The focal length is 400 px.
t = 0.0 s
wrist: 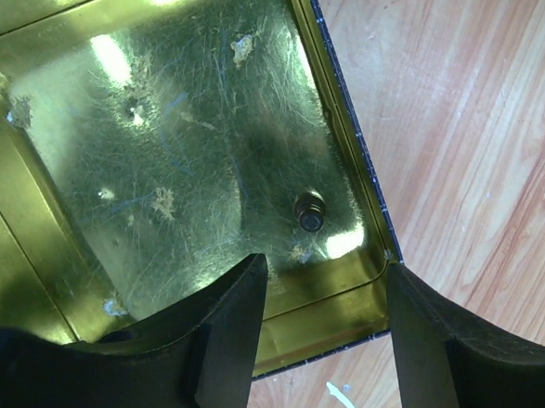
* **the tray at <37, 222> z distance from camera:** 210 millimetres
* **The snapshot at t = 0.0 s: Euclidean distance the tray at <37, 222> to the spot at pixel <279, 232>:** 117 millimetres
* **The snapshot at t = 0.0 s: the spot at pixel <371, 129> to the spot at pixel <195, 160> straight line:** 86 millimetres
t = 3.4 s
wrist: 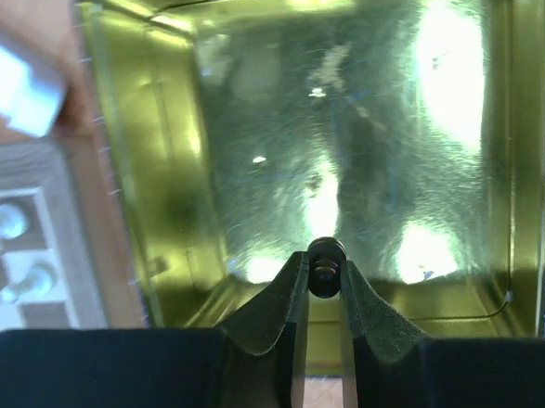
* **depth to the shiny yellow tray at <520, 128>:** 160 millimetres
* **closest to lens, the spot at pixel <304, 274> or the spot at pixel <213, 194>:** the spot at pixel <304, 274>
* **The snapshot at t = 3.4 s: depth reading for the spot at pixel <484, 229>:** 185 millimetres
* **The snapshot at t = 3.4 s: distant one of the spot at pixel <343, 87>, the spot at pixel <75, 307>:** the spot at pixel <75, 307>
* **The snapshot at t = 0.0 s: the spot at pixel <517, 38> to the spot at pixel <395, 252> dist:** 121 millimetres
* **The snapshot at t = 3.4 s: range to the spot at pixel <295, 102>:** 196 millimetres
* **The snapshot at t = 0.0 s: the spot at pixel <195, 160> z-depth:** 198 millimetres
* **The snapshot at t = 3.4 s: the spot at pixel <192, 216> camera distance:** 225 millimetres
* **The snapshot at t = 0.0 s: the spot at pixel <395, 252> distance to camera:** 154 millimetres
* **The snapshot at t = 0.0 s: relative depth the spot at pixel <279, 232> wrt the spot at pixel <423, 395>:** 122 millimetres
